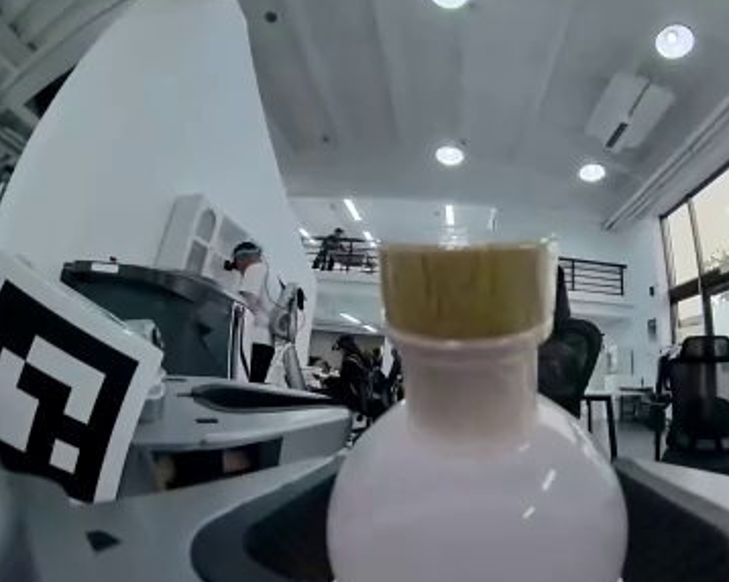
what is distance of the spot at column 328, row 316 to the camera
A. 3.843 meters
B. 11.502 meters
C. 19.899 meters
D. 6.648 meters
D. 6.648 meters
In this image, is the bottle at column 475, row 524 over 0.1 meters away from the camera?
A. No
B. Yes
A. No
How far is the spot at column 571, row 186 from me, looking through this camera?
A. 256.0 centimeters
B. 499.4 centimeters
B. 499.4 centimeters
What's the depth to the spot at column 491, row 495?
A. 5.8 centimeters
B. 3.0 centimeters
A. 5.8 centimeters
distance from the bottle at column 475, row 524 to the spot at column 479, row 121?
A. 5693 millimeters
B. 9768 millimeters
A. 5693 millimeters
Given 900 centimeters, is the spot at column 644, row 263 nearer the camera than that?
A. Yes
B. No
A. Yes
